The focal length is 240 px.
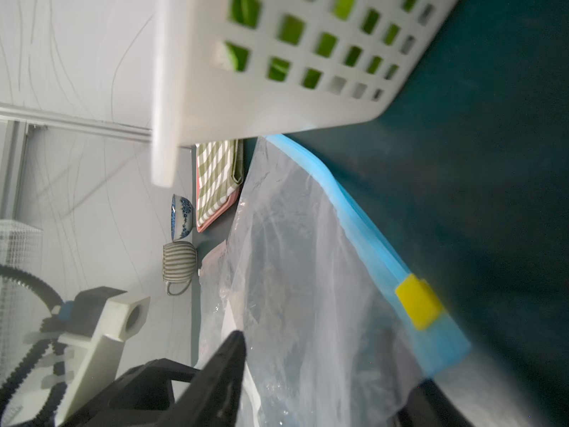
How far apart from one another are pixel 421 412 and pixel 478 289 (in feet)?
0.178

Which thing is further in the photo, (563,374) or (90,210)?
(90,210)

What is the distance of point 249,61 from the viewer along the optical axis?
0.075 metres

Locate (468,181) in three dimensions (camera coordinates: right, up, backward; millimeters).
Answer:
(77, 12, -93)

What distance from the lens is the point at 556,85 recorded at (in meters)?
0.070

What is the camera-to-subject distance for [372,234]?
0.422 ft

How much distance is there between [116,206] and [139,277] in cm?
20.4

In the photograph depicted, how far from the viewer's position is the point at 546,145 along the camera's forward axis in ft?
0.236

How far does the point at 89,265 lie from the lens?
694 mm

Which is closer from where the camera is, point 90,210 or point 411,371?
point 411,371

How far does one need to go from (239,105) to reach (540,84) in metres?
0.105

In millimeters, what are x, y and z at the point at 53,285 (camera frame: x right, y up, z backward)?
(-569, -165, -657)

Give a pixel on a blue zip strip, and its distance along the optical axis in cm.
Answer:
[358, 221], 13.5 cm

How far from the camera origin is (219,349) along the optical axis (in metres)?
0.096

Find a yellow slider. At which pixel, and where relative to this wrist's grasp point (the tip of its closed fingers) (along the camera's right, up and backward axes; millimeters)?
(418,302), offset (49, 12, -4)

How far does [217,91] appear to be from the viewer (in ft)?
0.255

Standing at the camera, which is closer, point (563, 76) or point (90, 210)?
point (563, 76)

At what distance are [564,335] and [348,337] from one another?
0.295 ft

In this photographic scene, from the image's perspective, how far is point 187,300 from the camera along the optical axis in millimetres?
770
